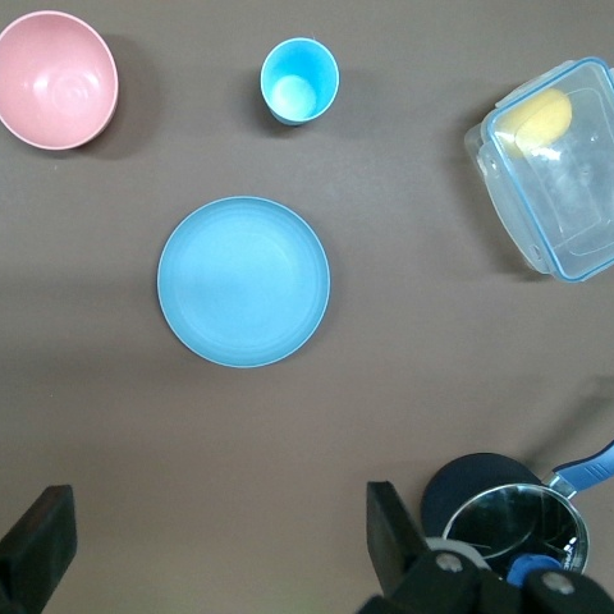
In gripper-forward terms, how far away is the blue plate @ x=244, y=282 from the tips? 437 mm
